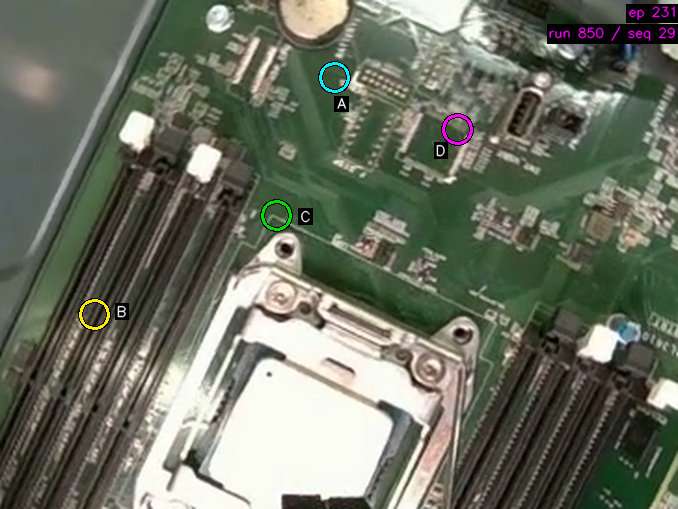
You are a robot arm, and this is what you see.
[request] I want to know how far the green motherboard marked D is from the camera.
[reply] about 21.4 cm
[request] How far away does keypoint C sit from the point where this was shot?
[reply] about 21.3 cm
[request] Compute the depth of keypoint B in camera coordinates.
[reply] about 20.8 cm
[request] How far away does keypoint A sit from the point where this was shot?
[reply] about 21.2 cm
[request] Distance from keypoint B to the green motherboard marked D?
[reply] about 11.7 cm
